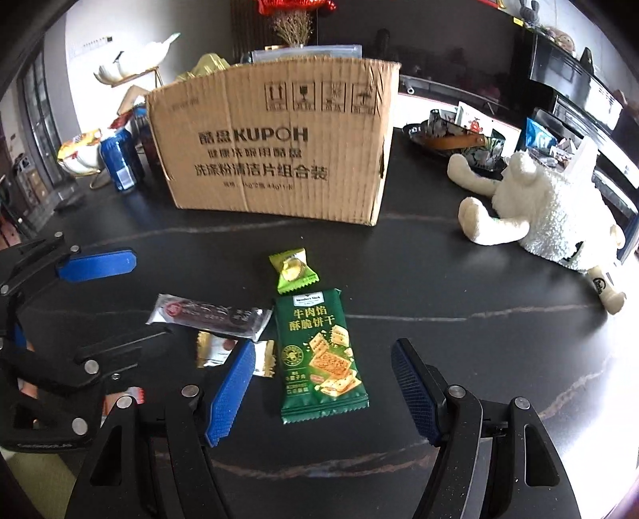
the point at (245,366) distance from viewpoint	0.099m
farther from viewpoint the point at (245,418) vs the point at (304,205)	the point at (304,205)
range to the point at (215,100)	0.146m
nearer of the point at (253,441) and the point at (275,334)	the point at (253,441)
